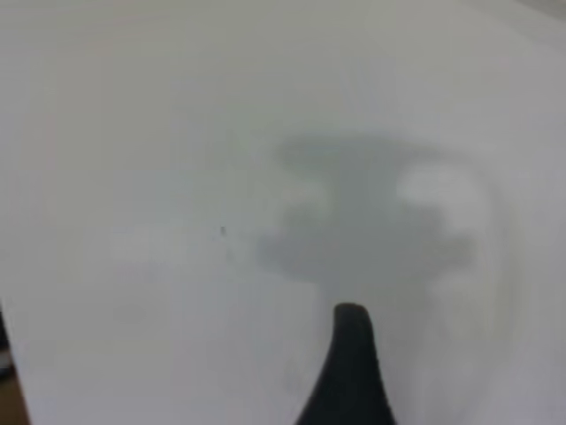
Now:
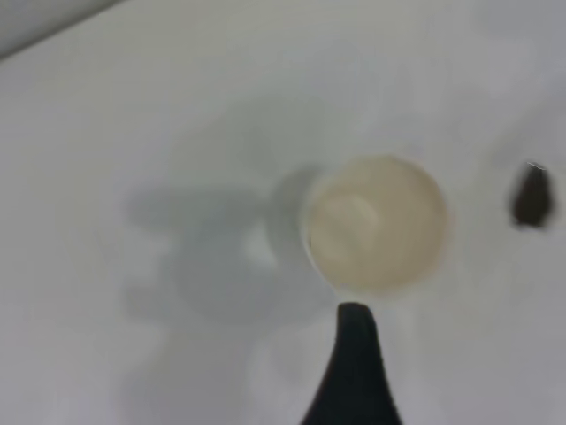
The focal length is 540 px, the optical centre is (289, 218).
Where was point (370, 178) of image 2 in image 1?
out of view
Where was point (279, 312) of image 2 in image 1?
[437, 47]
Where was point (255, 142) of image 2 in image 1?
out of view
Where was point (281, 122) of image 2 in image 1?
out of view
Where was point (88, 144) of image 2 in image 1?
out of view
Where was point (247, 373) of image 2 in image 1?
[385, 102]
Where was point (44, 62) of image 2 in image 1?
out of view
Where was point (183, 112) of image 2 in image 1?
out of view
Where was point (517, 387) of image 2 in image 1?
out of view
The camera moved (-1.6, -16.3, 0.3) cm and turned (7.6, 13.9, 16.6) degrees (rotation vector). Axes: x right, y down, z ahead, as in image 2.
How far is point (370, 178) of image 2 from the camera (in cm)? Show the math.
In image 1: out of view, so can't triangulate
Estimated depth ≈ 45.0 cm
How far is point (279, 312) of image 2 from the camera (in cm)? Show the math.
In image 1: (437, 47)
Lens distortion: small
Without the rotation = (437, 47) rotated by (-7.6, -13.9, -16.6) degrees = (260, 111)
Disparity in y = 111 - 312 = -201 px
Pixels from centre = 111 - 218 = -107 px
Depth = (focal length × move down - pixels from centre × move ahead) / disparity = (540 × (-16.3) - (-107) × 0.3) / (-201) = (-8802 - (-32.1)) / (-201) = -8769.9 / (-201) = 43.6 cm
